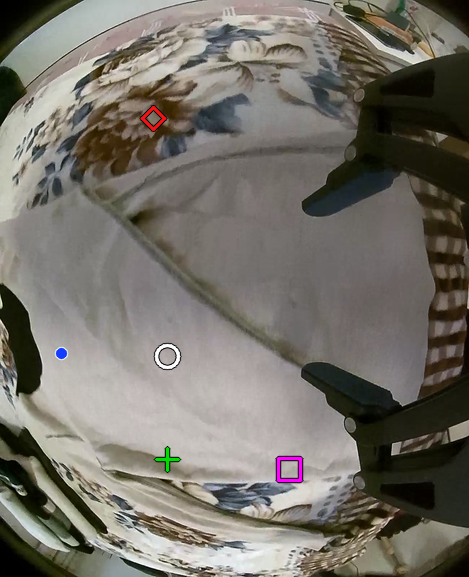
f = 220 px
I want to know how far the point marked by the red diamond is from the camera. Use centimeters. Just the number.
20.4
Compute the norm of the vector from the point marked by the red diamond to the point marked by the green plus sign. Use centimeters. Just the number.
42.7
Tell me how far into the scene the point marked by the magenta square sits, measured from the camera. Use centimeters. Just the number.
18.6
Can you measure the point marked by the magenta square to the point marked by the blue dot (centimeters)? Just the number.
30.2
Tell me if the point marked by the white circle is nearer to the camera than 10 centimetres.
no
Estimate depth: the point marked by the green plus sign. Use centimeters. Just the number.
20.6
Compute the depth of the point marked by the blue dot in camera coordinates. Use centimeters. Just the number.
20.2
